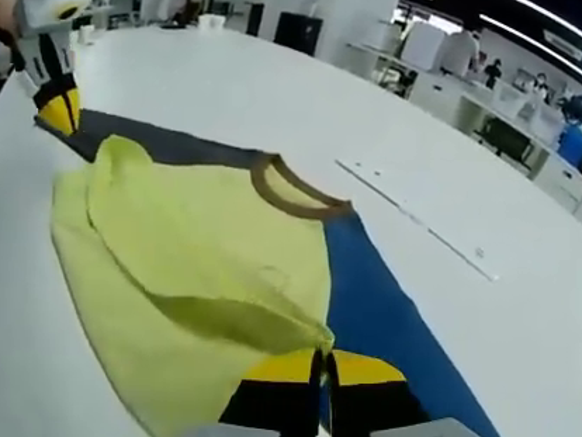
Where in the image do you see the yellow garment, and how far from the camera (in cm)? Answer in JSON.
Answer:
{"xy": [190, 291], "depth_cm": 22.6}

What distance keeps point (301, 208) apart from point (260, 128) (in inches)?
8.42

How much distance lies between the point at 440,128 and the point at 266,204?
67.1 centimetres

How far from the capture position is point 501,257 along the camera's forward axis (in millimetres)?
353

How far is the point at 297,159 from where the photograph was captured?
0.430 m

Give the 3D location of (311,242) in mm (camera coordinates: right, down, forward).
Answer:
(21, 24, 301)

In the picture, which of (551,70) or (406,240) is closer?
(406,240)

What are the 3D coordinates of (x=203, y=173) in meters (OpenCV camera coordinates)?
(-0.109, -0.055, 0.354)

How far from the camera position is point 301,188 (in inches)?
14.57

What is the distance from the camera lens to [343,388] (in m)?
0.077

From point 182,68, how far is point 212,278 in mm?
686

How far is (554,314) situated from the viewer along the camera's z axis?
10.98 inches

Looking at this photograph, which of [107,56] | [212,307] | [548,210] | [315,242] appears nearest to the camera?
[212,307]

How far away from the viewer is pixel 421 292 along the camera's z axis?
28.0 centimetres

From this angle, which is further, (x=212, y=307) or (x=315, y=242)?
(x=315, y=242)

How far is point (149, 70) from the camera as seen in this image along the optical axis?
2.137 feet

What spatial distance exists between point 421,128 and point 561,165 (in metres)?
1.634

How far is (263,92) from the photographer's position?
0.640 metres
